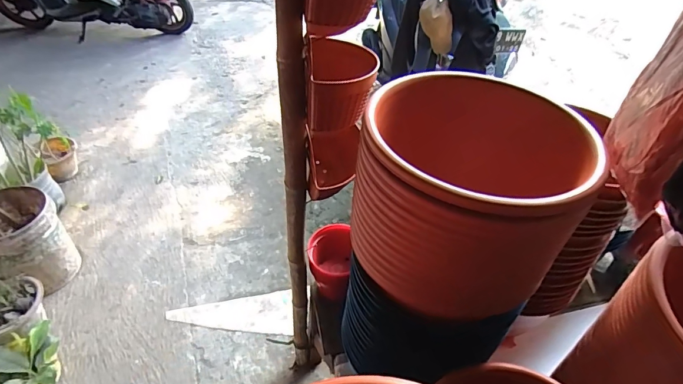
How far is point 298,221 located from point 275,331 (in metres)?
0.791

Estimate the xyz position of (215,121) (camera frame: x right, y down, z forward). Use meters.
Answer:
(-0.781, -0.438, 2.504)

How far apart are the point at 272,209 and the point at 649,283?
1.710 metres

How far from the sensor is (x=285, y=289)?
5.598 ft

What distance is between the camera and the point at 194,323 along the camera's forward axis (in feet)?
5.183

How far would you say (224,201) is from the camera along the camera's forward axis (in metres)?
2.029

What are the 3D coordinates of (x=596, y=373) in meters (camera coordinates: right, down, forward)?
(0.399, 0.284, 0.633)

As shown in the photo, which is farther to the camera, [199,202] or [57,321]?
[199,202]

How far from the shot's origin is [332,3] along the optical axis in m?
0.557

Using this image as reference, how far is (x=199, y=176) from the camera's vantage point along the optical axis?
2.168 metres

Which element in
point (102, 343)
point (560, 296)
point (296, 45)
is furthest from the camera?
point (102, 343)

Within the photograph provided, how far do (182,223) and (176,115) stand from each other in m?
0.909

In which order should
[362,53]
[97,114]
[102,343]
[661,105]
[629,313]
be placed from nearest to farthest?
[661,105] → [629,313] → [362,53] → [102,343] → [97,114]

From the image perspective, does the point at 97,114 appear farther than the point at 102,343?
Yes

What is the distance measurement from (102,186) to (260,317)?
1.102m

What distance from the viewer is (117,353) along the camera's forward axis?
1.454 meters

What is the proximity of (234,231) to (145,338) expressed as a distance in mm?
594

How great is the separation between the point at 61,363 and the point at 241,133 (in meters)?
1.441

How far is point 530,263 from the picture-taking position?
50.1 cm

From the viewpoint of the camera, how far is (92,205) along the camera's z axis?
196.0 centimetres

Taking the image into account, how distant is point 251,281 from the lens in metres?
1.724

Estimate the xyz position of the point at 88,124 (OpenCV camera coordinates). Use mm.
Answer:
(-1466, -391, 2350)

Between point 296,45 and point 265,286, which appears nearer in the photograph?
point 296,45
